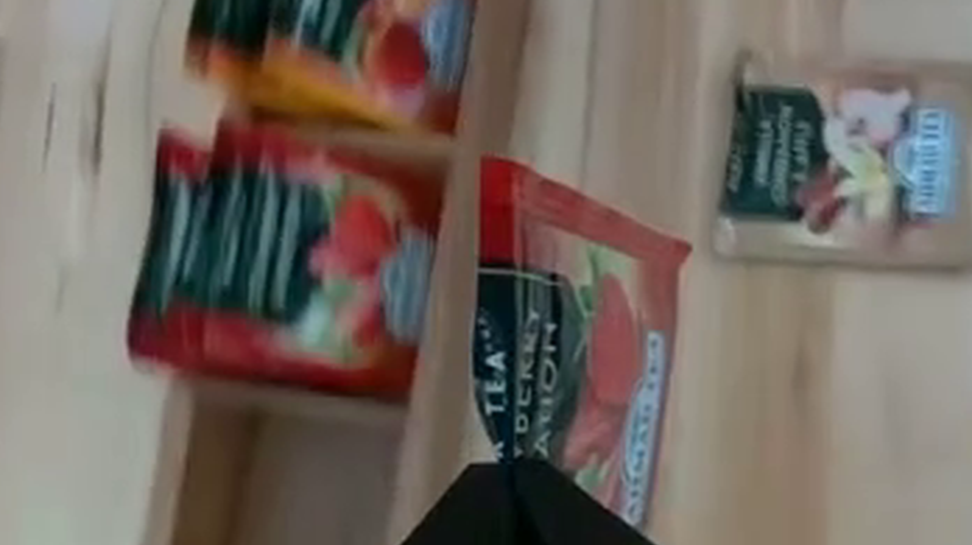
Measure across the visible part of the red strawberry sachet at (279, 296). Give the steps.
Actual size: about 6.8 cm
Endpoints: (267, 381), (303, 141)
Size in the image = sqrt((303 - 267)^2 + (381 - 141)^2) = 243 px
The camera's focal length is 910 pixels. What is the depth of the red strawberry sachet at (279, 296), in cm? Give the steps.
Depth = focal length * actual size / size in the image = 910 * 6.8 / 243 = 25.5 cm
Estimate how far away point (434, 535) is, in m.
0.084
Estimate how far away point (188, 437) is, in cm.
25.8
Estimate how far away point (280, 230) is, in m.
0.248
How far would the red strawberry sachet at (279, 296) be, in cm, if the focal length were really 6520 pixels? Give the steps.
Depth = focal length * actual size / size in the image = 6520 * 6.8 / 243 = 182.5 cm
